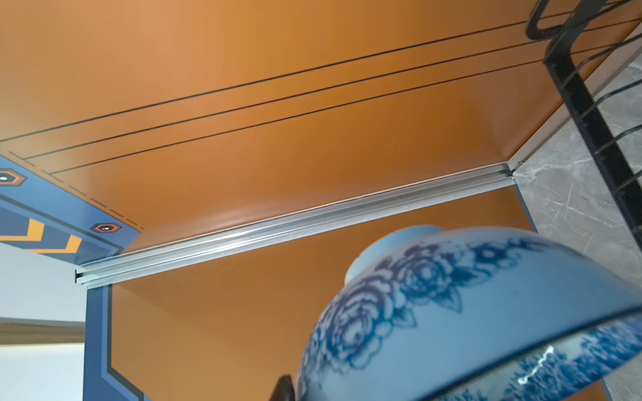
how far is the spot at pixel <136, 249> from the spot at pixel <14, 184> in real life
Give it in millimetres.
307 mm
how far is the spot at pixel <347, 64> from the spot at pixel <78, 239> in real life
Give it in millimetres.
555 mm
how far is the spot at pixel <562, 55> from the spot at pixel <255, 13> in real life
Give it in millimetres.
238 mm
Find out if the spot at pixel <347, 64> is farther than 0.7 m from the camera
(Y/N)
N
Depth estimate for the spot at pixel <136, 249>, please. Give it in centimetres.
71.0 cm
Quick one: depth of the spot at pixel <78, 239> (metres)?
0.604 m
